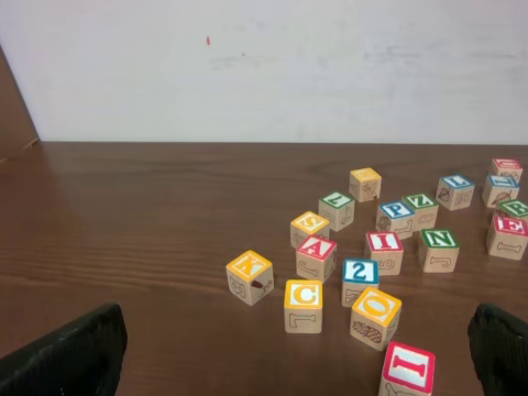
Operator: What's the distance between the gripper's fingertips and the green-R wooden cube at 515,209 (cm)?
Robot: 36.4 cm
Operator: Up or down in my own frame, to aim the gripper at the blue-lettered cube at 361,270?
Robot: down
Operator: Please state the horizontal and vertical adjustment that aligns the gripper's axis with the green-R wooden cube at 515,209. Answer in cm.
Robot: 23.3 cm to the right and 10.3 cm down
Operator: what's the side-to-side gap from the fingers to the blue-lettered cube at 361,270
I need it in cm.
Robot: 5.7 cm to the right
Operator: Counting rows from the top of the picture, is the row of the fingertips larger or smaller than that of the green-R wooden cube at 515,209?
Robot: larger
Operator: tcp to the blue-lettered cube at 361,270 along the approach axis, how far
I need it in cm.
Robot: 17.5 cm
